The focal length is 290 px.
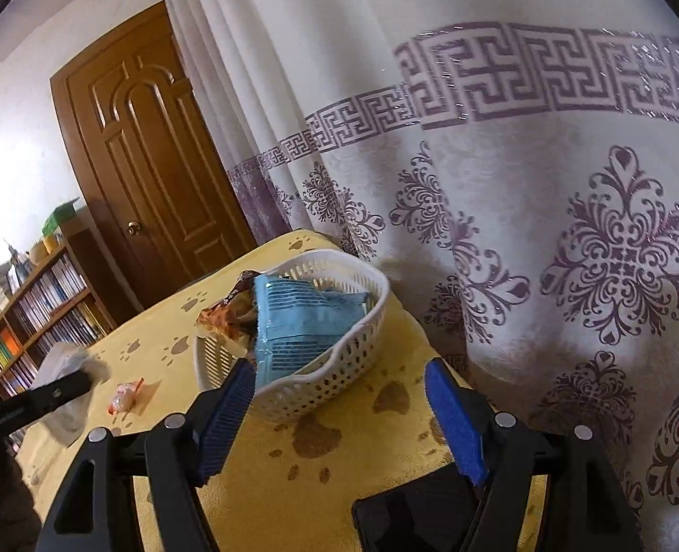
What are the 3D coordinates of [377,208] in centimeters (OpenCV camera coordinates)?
(4.3, -7.7, 32.4)

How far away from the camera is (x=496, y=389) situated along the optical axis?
0.196m

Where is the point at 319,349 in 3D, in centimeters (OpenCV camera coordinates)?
(-1.3, 4.7, 18.1)

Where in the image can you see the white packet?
(72, 419)

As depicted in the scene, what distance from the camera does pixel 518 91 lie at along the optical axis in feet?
0.311

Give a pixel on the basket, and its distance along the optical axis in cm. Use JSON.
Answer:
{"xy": [321, 389], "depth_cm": 19.5}

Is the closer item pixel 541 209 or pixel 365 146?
pixel 541 209

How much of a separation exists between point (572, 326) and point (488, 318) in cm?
7.8

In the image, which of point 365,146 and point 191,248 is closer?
point 365,146

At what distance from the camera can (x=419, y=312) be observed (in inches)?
15.70

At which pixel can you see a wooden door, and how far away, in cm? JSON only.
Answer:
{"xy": [151, 158], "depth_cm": 112.2}

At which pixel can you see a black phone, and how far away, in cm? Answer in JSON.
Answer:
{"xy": [416, 531], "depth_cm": 10.6}

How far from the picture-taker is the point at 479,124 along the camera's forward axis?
0.361 ft

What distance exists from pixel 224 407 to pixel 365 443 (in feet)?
0.439

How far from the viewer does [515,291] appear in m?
0.148

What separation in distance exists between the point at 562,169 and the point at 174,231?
1516 mm

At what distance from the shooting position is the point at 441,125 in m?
0.125

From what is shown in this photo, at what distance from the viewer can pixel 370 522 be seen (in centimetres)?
12.0

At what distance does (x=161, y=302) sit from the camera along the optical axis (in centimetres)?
57.8

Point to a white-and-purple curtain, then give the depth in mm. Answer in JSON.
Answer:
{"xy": [529, 215], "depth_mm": 125}

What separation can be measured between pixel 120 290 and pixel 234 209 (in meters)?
0.775

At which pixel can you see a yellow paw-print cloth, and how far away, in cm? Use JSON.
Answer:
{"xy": [265, 498], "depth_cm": 16.0}

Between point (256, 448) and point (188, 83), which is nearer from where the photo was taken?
point (256, 448)
